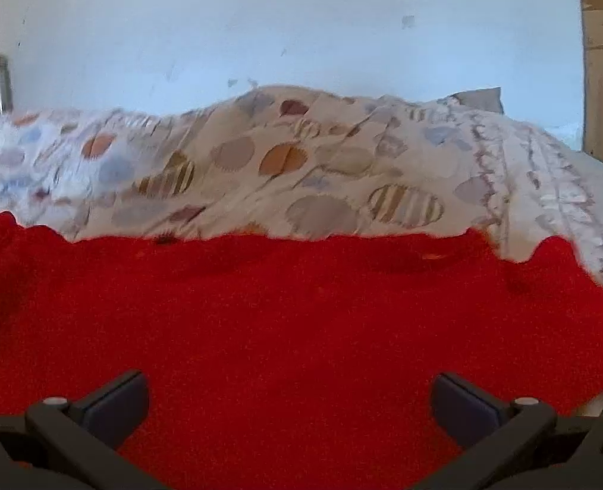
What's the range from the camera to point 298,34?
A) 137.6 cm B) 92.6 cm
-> A)
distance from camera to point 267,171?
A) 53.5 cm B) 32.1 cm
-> A)
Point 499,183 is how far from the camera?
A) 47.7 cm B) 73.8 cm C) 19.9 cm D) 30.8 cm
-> A)
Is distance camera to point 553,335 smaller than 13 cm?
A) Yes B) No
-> B)
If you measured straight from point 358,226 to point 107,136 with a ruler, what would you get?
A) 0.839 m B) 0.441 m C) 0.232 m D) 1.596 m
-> B)
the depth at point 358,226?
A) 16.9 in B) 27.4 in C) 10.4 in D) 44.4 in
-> A)
